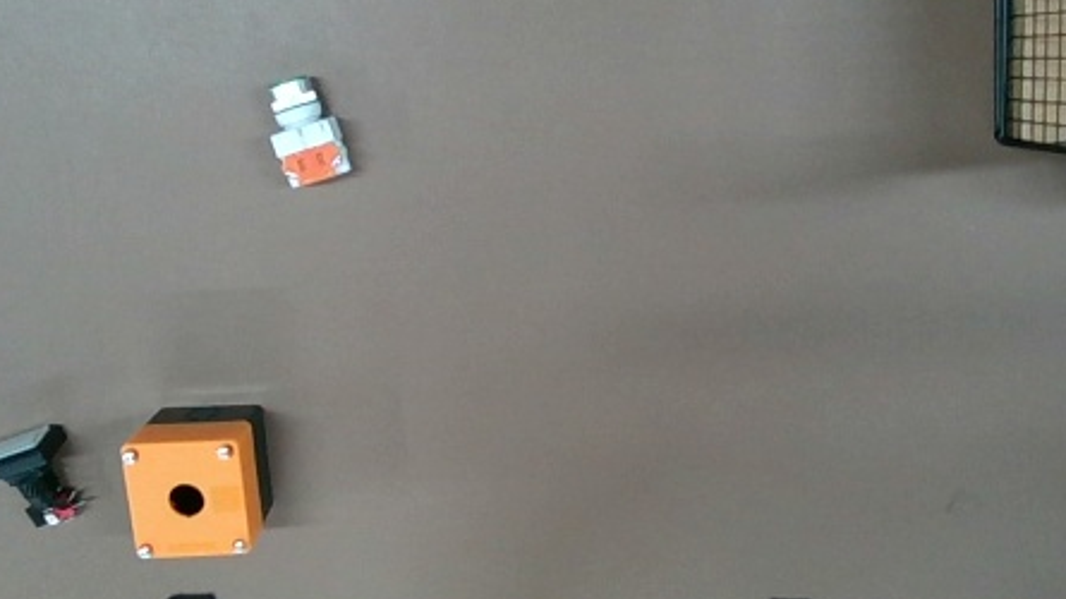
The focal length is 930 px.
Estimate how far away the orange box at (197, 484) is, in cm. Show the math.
Physical size ≈ 9.6 cm
Endpoints: (194, 407), (201, 555)
Size in the image = √((201 - 194)² + (555 - 407)²) = 148 px
Depth = focal length × physical size / size in the image = 930 × 9.6 / 148 = 60.3 cm
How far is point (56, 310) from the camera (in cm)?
59.9
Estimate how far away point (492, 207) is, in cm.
59.8
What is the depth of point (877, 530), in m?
0.669
